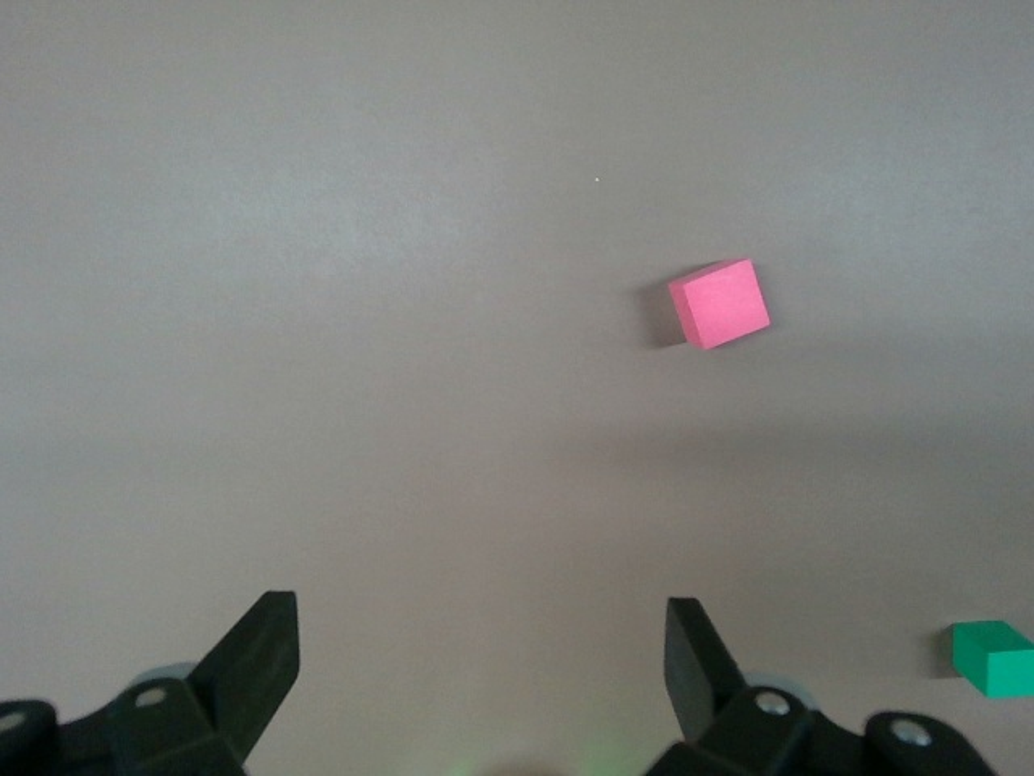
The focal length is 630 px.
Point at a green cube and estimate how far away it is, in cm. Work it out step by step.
Position in the image: (996, 660)
Endpoints: (990, 621), (990, 697)
Size in the image = 697 − 621 = 76 px
Actual size ≈ 7.2 cm
Depth = focal length × actual size ÷ size in the image = 630 × 7.2 ÷ 76 = 59.7 cm
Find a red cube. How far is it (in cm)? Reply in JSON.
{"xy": [719, 304], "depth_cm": 52.1}
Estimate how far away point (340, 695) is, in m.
0.667
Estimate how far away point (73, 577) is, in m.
0.648
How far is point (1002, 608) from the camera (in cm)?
63.1
